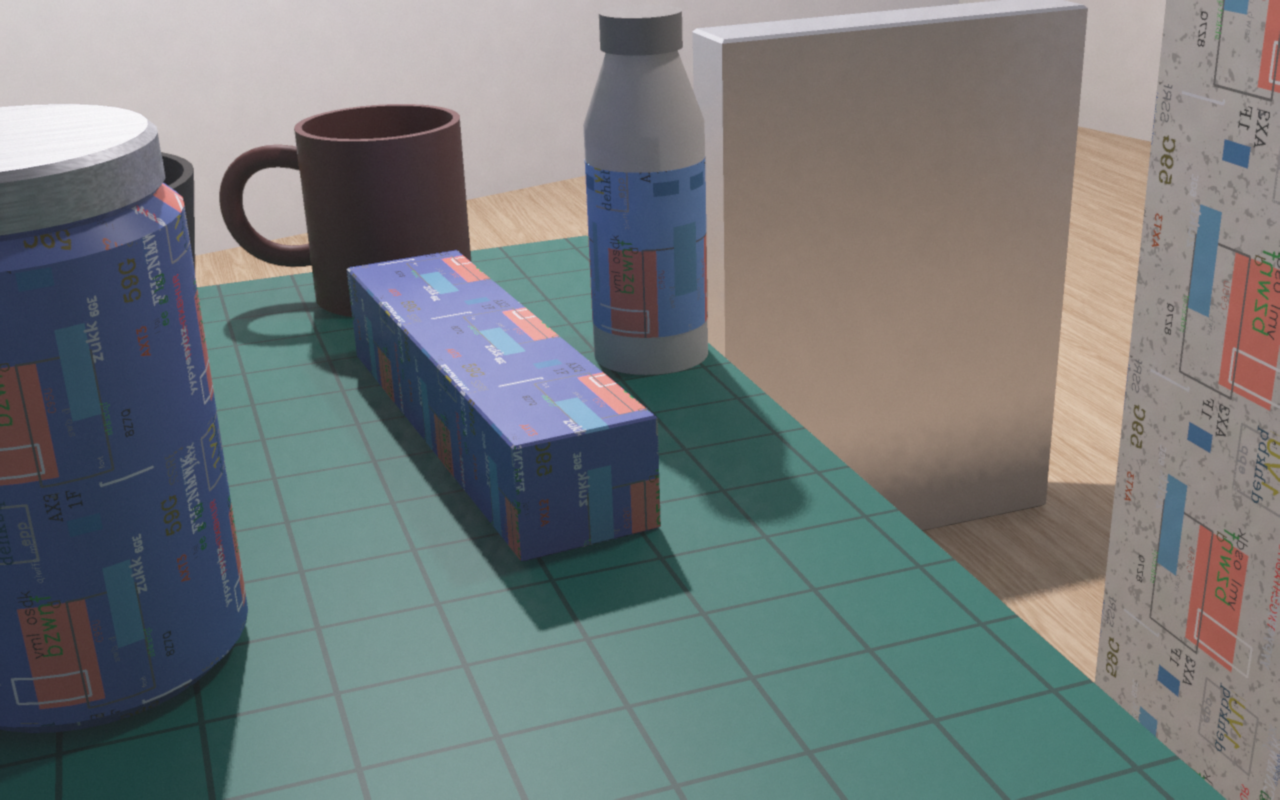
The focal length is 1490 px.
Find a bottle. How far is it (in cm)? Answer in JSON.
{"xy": [646, 197], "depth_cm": 53.6}
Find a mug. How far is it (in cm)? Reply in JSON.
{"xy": [361, 192], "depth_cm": 61.0}
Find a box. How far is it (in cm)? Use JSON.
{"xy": [507, 405], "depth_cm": 44.6}
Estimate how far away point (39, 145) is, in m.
0.333
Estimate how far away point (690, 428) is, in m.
0.517
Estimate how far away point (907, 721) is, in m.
0.357
